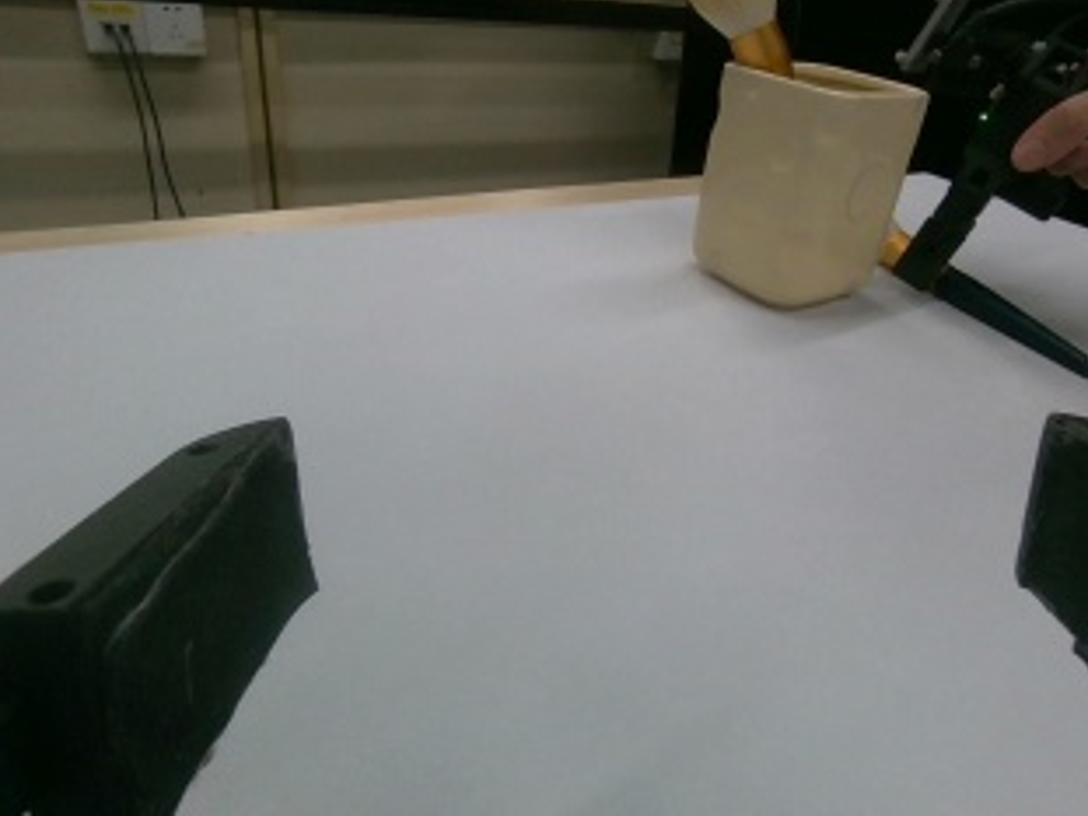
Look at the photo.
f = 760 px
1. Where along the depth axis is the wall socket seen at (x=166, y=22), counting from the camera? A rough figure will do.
approx. 48in
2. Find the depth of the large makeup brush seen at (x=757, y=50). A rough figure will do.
approx. 14in
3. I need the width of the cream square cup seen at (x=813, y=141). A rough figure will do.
approx. 4in
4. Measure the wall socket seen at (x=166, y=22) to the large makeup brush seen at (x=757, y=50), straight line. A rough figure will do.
approx. 48in
